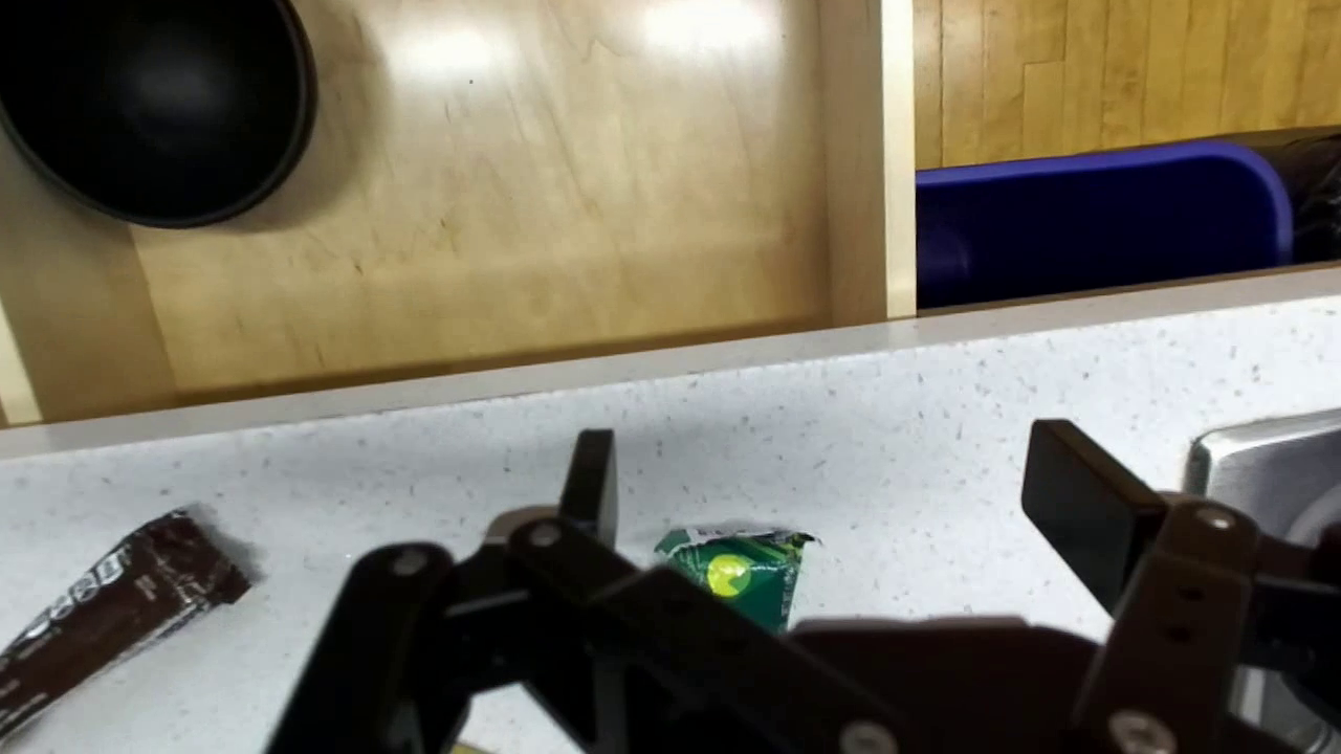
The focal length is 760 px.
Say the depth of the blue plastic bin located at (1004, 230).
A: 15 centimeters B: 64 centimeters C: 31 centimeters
B
